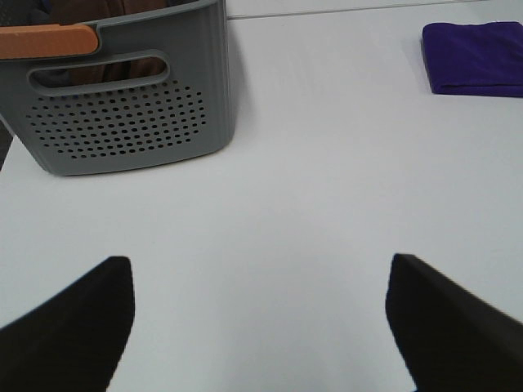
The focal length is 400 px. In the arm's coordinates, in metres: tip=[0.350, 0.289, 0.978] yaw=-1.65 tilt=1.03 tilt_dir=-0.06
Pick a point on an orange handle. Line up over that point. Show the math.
Orange handle: at (49, 41)
Spot straight below the gripper: below the image
Gap right in the image ~ -0.168 m
Gap up in the image ~ 0.236 m
Image right, in the arm's axes = (cos(yaw), sin(yaw)) = (cos(-1.65), sin(-1.65)) = (-0.079, -0.997)
Image up, in the arm's axes = (-sin(yaw), cos(yaw)) = (0.997, -0.079)
Move = gap right * image right + gap up * image up = -0.168 * (-0.079, -0.997) + 0.236 * (0.997, -0.079) = (0.249, 0.149) m
Goal = tip + move = (0.350, 0.289) + (0.249, 0.149) = (0.599, 0.438) m
Distance to move = sqrt(0.249**2 + 0.149**2) = 0.290 m
Lined up before moving (within 0.02 m)? 0.290 >= 0.02, so no
